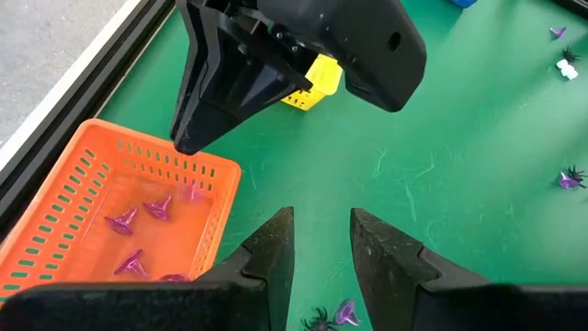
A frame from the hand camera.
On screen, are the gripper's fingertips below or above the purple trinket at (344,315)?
above
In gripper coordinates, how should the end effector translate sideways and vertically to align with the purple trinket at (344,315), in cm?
right 3.1 cm / down 15.3 cm
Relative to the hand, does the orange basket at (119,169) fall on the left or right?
left
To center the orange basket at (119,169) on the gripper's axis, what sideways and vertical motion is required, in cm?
left 15.6 cm / down 2.9 cm
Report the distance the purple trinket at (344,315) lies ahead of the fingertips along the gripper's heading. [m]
about 0.102 m
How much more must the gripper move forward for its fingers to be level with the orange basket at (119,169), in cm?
about 13.1 cm
